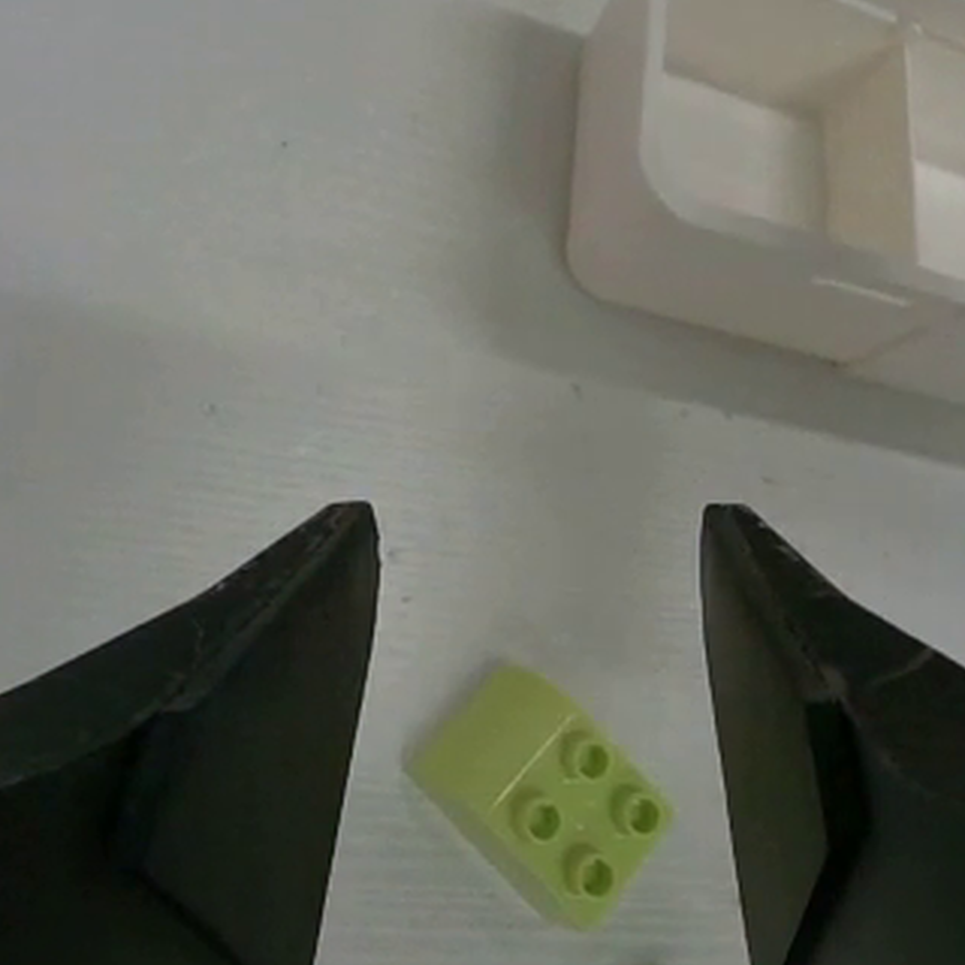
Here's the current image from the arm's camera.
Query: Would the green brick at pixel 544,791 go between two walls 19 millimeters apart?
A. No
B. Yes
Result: A.
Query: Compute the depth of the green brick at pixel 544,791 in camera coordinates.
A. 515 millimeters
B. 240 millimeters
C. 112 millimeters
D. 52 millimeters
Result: B.
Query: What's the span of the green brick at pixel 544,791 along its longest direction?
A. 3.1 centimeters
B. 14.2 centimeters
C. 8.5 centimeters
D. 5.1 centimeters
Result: D.
